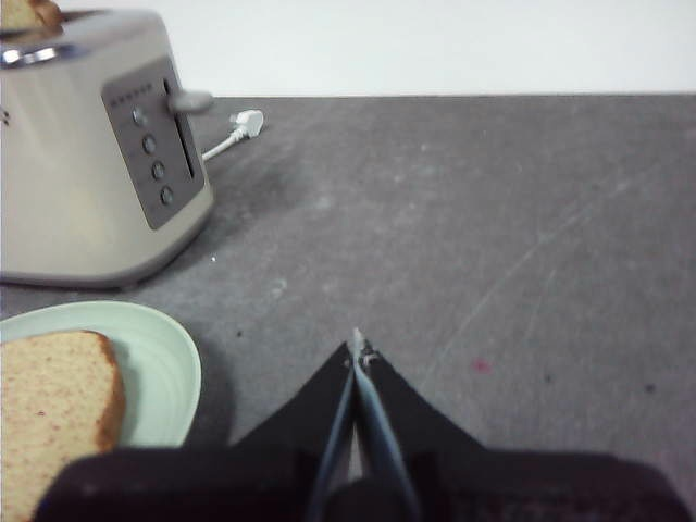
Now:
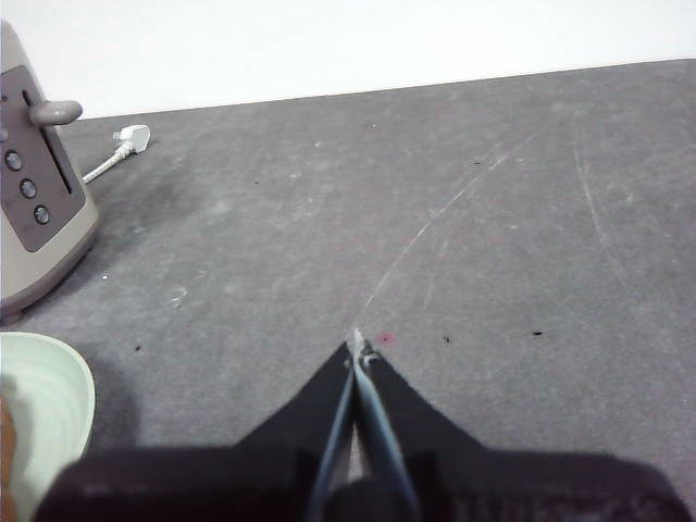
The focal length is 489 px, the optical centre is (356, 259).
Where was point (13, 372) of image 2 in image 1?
[127, 341]
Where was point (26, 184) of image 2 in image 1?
[157, 166]
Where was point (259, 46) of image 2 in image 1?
[376, 41]
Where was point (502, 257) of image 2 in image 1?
[617, 297]
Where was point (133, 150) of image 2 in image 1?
[246, 134]
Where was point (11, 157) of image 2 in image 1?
[147, 140]
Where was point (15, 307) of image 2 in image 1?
[132, 278]
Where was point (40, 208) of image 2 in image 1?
[166, 189]
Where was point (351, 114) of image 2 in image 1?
[461, 119]
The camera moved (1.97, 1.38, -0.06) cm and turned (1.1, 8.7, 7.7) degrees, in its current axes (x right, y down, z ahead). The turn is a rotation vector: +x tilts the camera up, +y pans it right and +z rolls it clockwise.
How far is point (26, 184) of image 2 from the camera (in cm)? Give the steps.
In image 1: (157, 166)
Lens distortion: small
Without the rotation = (157, 166) rotated by (-1.1, -8.7, -7.7) degrees = (54, 203)
Parallax in x = 54 - 26 = 28 px
Pixels from centre = 54 - 356 = -302 px
Depth = (focal length * move right - pixels from centre * move ahead) / parallax = (489 * 1.97 - (-302) * (-0.06)) / 28 = (963.33 - 18.12) / 28 = 945.21 / 28 = 33.8 cm
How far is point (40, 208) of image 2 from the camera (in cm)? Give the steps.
In image 1: (166, 189)
Lens distortion: small
Without the rotation = (166, 189) rotated by (-1.1, -8.7, -7.7) degrees = (67, 227)
Parallax in x = 67 - 40 = 27 px
Pixels from centre = 67 - 356 = -289 px
Depth = (focal length * move right - pixels from centre * move ahead) / parallax = (489 * 1.97 - (-289) * (-0.06)) / 27 = (963.33 - 17.34) / 27 = 945.99 / 27 = 35.0 cm
